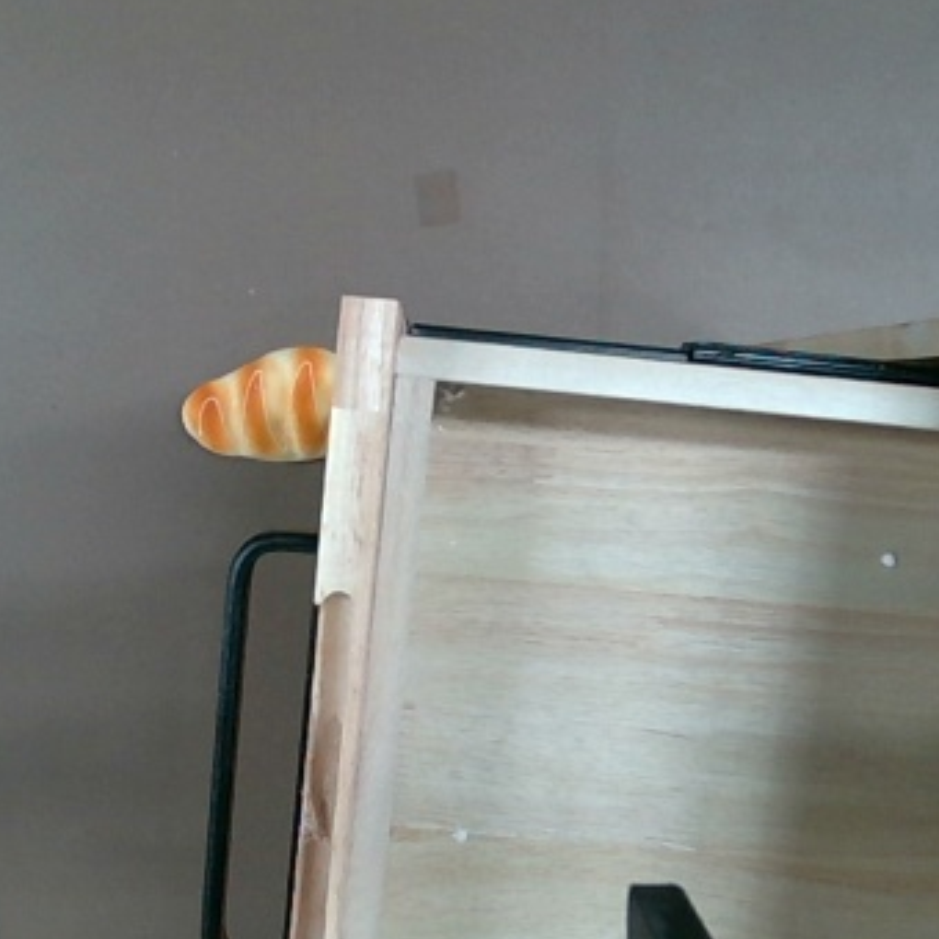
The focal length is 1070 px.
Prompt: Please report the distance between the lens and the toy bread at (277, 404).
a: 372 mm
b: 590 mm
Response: b: 590 mm

